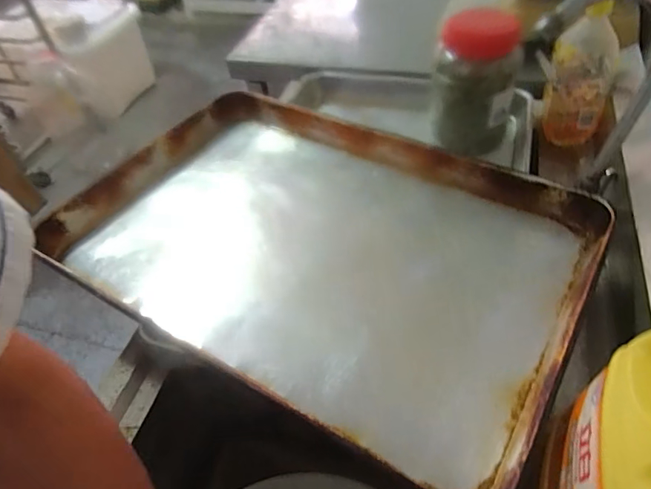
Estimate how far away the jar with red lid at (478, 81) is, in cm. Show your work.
Opposite edges: (486, 7), (463, 156)
True size ≈ 24.1 cm
Apparent size = √((486 − 463)² + (156 − 7)²) = 151 px
Focal length ≈ 460 px
Distance = focal length × true size ÷ apparent size = 460 × 24.1 ÷ 151 = 73.4 cm
